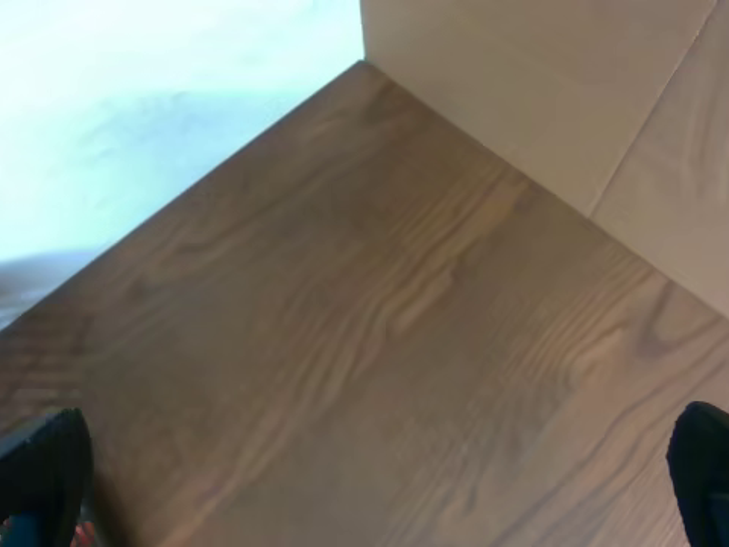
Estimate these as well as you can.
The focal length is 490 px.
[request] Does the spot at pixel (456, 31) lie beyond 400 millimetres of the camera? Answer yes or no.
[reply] yes
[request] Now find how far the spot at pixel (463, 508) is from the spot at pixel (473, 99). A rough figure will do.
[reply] around 48 centimetres
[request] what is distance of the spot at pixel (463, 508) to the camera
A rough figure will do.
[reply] around 49 centimetres
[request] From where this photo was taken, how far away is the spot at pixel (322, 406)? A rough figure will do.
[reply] around 55 centimetres
